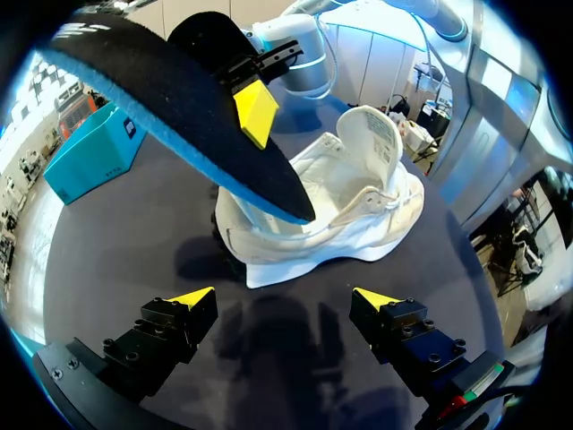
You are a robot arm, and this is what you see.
the spot at pixel (400, 90) depth estimate:
72.5 in
the insole at (179, 98) depth estimate:
1.8 in
the spot at pixel (418, 127) depth estimate:
65.0 in
